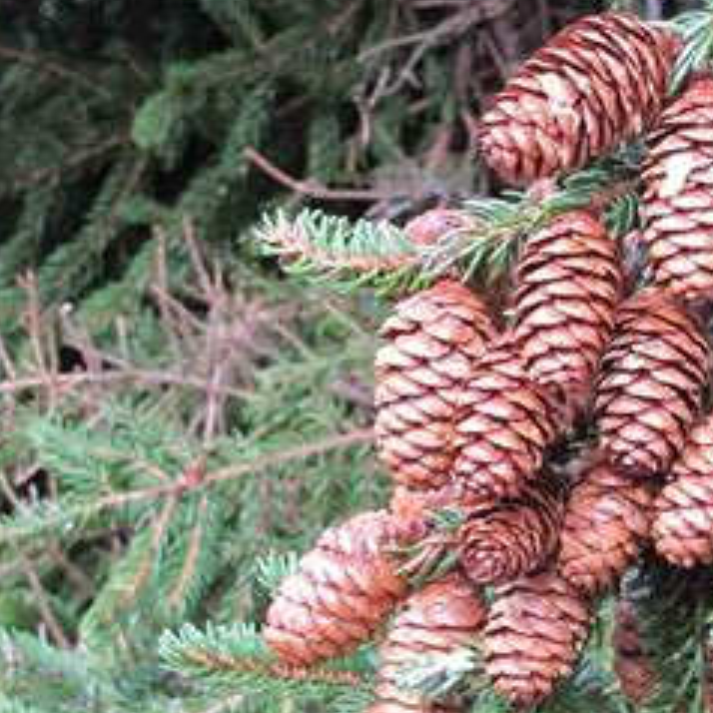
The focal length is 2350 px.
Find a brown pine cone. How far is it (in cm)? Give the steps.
Pixel: (702, 193)
Opposite edges: (690, 304), (711, 79)
Apparent size = sqrt((711 - 690)^2 + (304 - 79)^2) = 226 px
True size ≈ 4.8 cm
Depth = focal length * true size / apparent size = 2350 * 4.8 / 226 = 49.9 cm
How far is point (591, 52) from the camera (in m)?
0.511
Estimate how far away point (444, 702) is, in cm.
54.0
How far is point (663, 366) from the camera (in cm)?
50.1
